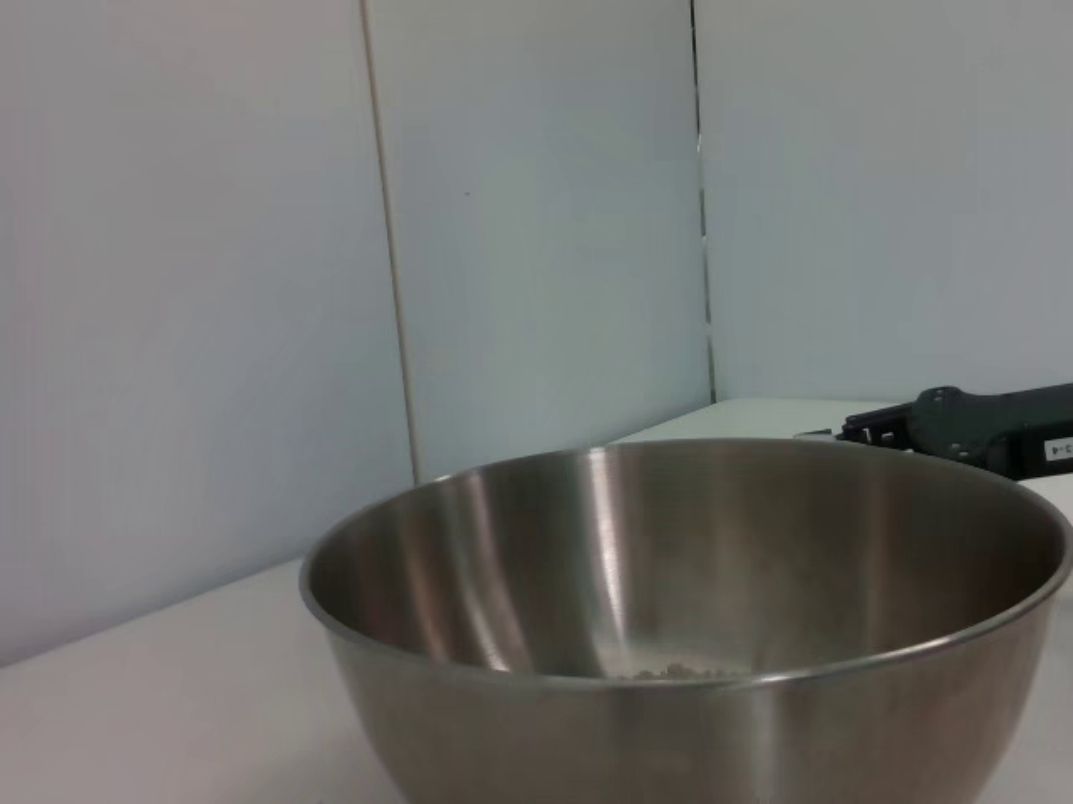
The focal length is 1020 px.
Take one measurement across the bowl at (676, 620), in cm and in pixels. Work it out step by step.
True span ≈ 17.0 cm
Edges: (322, 622), (1047, 622)
Span in the image = 1047 - 322 = 725 px
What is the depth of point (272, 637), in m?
0.49
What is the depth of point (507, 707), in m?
0.22
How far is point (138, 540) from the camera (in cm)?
54.8
